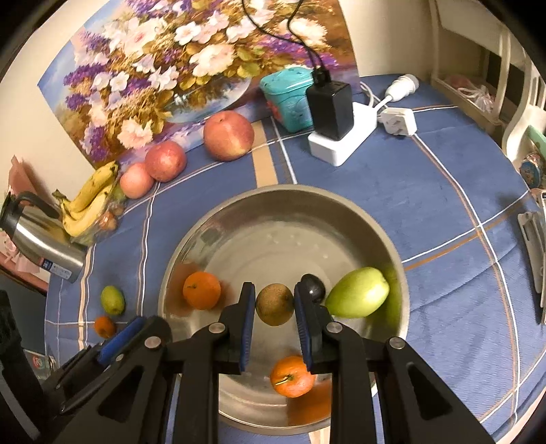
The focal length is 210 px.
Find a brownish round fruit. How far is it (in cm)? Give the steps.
Location: (275, 304)
Endpoints: (273, 283), (276, 326)
Size in the image = sqrt((276 - 273)^2 + (326 - 283)^2) = 43 px
Actual size ≈ 2.6 cm
Distance from the camera = focal length * actual size / size in the image = 210 * 2.6 / 43 = 12.7 cm
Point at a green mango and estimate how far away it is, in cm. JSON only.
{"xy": [357, 293], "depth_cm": 14.1}
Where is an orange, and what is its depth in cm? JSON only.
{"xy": [201, 290], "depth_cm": 18.7}
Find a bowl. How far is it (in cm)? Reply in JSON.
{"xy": [283, 205], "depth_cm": 21.6}
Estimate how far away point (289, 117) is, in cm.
27.0
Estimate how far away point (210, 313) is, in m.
0.204
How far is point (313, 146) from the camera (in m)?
0.248
